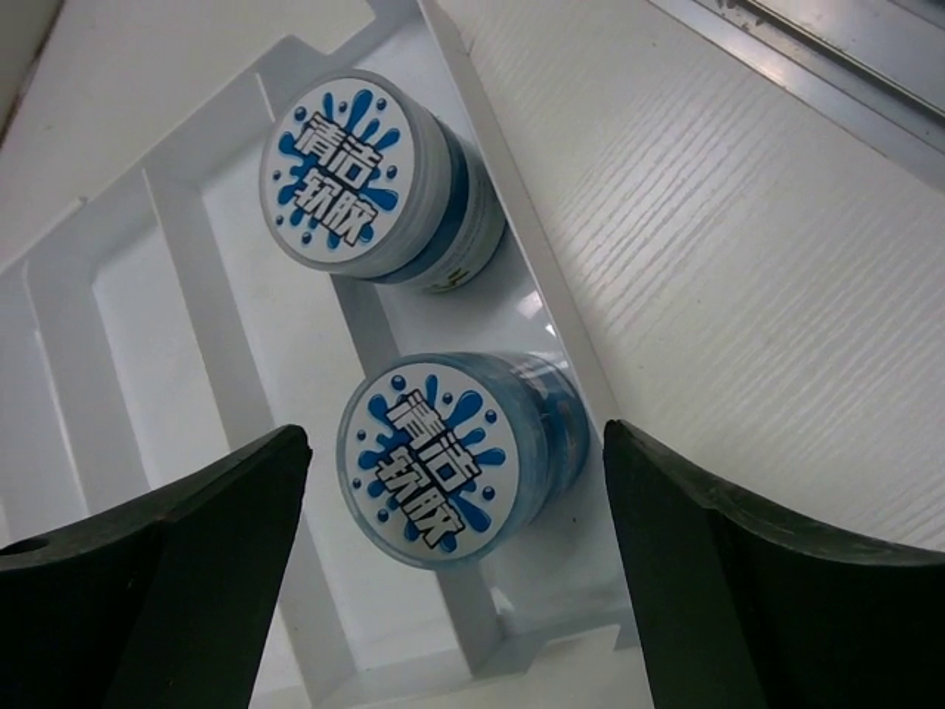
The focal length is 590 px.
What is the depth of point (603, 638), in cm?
20.8
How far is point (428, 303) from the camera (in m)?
0.250
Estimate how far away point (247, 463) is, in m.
0.113
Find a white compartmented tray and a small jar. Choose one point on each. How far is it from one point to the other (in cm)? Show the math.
White compartmented tray: pixel (166, 336), depth ≈ 31.9 cm
Small jar: pixel (461, 443), depth ≈ 16.3 cm
Offset across the image ≈ 17.0 cm
Depth offset = 31.9 − 16.3 = 15.6 cm
Straight-line distance = √(offset across the image² + depth offset²) = √(17.0² + 15.6²) = 23.1 cm
